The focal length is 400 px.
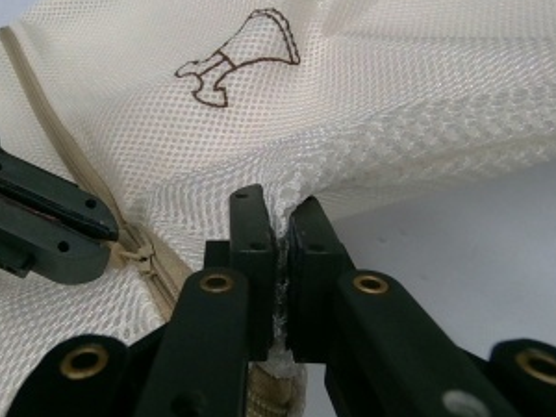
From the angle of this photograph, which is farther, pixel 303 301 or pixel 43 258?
pixel 43 258

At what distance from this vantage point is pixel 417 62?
215mm

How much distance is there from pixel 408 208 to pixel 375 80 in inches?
2.98

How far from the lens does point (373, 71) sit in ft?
0.744

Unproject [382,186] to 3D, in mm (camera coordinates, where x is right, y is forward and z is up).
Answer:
(36, 143, 8)

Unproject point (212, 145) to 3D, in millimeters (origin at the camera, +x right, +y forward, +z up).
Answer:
(-36, 218, 34)

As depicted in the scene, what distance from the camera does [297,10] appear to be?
0.259m

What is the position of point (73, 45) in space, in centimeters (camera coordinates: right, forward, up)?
(-14.8, 27.5, 11.8)

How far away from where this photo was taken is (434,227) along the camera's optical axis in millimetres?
184

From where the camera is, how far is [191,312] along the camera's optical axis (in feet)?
0.212

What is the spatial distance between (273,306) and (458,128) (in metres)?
0.080

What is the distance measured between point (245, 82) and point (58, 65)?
0.140m

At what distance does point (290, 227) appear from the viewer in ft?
0.313

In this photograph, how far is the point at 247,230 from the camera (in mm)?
88

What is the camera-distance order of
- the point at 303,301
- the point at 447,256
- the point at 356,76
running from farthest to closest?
the point at 356,76 > the point at 447,256 > the point at 303,301

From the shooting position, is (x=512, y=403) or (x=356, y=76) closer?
(x=512, y=403)

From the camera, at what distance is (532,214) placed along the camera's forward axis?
0.594 feet

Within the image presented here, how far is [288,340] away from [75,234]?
0.244 feet

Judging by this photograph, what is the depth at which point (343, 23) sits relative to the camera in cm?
25.8

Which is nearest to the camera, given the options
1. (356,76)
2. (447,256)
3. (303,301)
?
(303,301)

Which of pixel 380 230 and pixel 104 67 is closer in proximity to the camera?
pixel 380 230

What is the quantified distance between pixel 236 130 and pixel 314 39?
3.22 inches
